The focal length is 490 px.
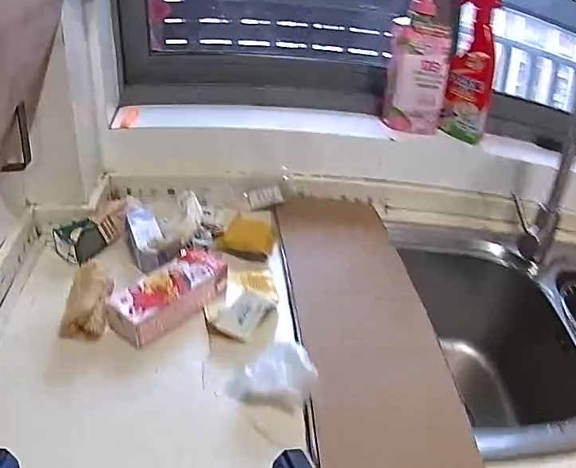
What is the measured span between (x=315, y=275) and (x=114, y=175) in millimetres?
384

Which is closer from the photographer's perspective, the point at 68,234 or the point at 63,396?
the point at 63,396

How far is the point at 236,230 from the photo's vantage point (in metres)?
0.726

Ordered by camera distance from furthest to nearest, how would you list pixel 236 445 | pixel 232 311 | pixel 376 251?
1. pixel 376 251
2. pixel 232 311
3. pixel 236 445

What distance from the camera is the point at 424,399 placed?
1.745 ft

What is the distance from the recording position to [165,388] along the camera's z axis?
0.502 metres

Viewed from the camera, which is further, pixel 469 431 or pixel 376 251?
pixel 376 251

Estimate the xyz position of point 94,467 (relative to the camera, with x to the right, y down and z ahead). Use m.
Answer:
(-0.180, 0.224, 0.406)

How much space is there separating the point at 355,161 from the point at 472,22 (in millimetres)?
377

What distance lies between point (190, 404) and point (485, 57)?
791mm

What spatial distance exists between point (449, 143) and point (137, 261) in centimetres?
60.0

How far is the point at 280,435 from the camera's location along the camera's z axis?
18.55 inches

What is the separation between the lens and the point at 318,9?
906 mm

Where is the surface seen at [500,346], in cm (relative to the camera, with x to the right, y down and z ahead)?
(43.5, 19.6, 90.4)

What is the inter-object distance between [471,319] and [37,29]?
0.877 metres

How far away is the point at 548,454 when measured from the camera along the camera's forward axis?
504 mm

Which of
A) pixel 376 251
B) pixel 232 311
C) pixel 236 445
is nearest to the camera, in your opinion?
pixel 236 445

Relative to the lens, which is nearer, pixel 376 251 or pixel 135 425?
pixel 135 425

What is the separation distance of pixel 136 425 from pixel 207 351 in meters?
0.131

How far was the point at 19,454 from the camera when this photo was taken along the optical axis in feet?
1.311

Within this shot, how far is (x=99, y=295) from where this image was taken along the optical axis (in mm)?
563

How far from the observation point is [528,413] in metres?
0.783

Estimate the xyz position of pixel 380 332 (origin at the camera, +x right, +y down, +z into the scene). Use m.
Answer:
(0.121, 0.120, 0.616)
